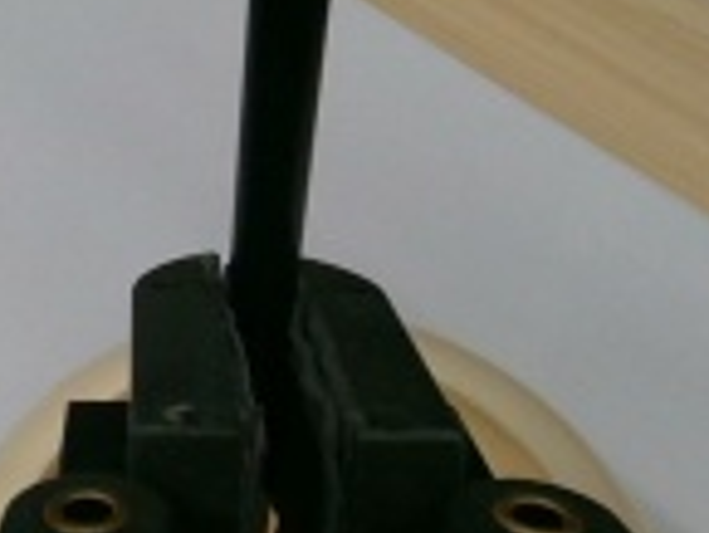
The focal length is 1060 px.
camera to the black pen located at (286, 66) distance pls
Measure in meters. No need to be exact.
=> I'd say 0.09 m.
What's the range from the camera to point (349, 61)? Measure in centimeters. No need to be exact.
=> Roughly 31 cm.
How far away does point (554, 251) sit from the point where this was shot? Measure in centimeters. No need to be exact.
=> About 28 cm.
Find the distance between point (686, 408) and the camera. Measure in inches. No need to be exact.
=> It's 10 in away.
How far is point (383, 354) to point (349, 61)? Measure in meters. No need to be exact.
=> Close to 0.23 m.
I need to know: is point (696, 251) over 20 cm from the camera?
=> Yep.
